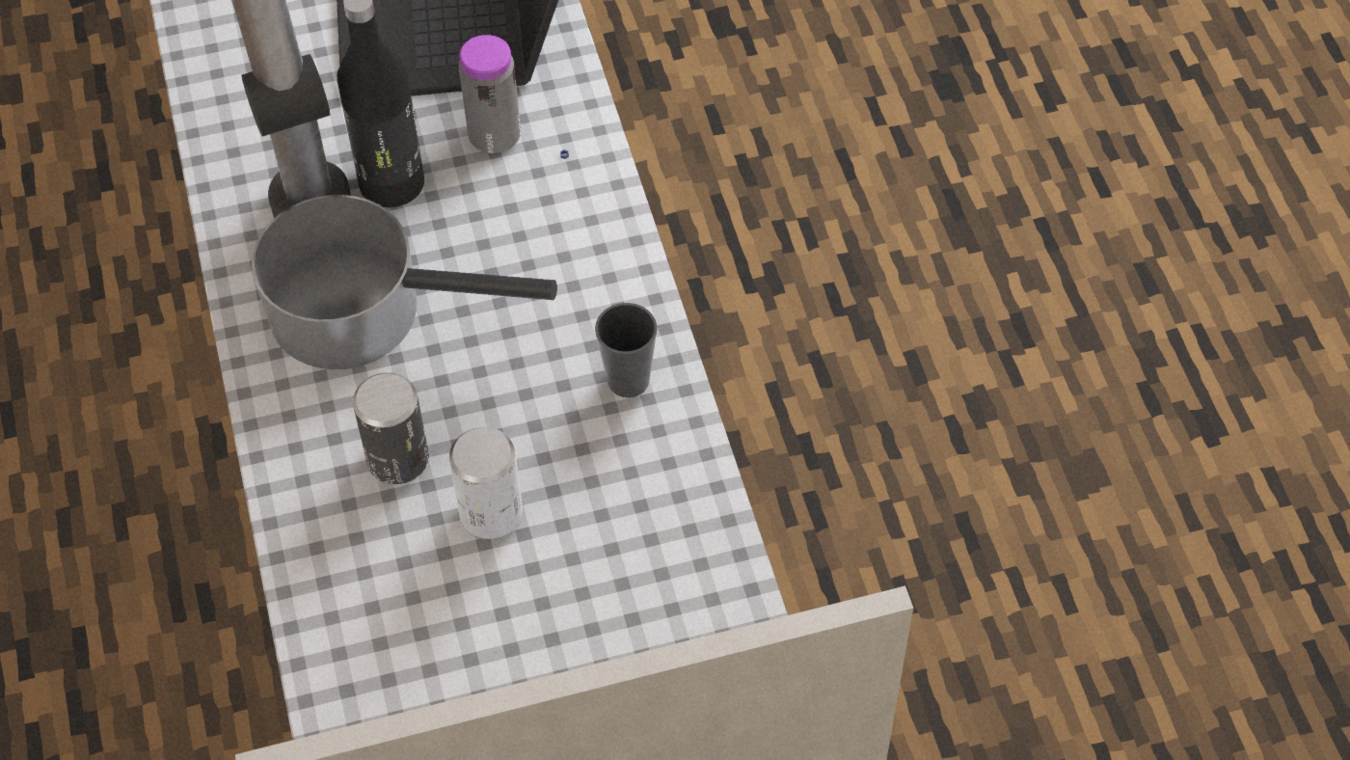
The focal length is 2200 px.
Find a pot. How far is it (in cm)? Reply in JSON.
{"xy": [353, 282], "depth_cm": 245.9}
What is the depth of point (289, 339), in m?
2.37
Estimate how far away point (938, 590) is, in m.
3.02
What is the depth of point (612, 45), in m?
3.57
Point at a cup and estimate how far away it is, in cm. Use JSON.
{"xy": [627, 347], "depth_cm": 237.7}
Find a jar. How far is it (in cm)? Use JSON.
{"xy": [489, 94], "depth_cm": 247.0}
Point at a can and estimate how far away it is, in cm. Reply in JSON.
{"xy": [391, 427], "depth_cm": 222.2}
